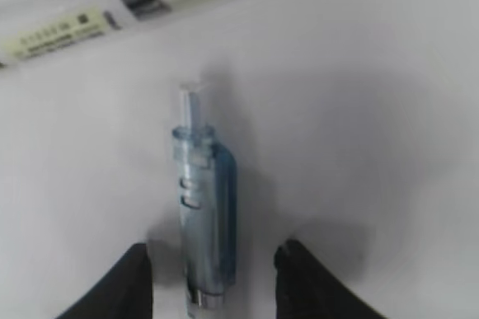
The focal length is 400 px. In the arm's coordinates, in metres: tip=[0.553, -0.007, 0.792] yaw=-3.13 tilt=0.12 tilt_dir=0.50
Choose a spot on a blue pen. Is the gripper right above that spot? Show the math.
Blue pen: at (203, 259)
Going straight down, the gripper lands at: (212, 253)
Offset right in the picture ≈ -0.001 m
Offset up in the picture ≈ 0.006 m
Picture right, in the arm's axes = (cos(yaw), sin(yaw)) = (cos(-3.13), sin(-3.13)) = (-1.000, -0.012)
Picture up, in the arm's axes = (-sin(yaw), cos(yaw)) = (0.012, -1.000)
Move = offset right × picture right + offset up × picture up = -0.001 × (-1.000, -0.012) + 0.006 × (0.012, -1.000) = (0.001, -0.006) m
New position = tip + move = (0.553, -0.007) + (0.001, -0.006) = (0.554, -0.013) m
Length of the move = √(0.001² + (-0.006)²) = 0.006 m
Lined up (within 0.02 m)? 0.006 < 0.02, so yes
